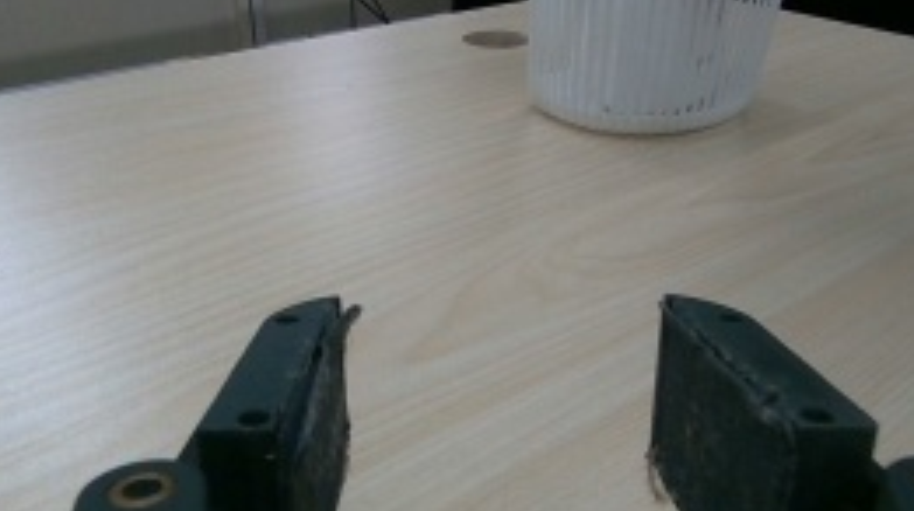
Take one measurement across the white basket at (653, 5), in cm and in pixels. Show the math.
Actual span: about 12.1 cm
Opposite edges: (531, 2), (771, 31)
Span in the image = sqrt((771 - 531)^2 + (31 - 2)^2) = 242 px
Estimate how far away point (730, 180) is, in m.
0.351
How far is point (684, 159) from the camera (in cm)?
37.2
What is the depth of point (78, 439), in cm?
20.4
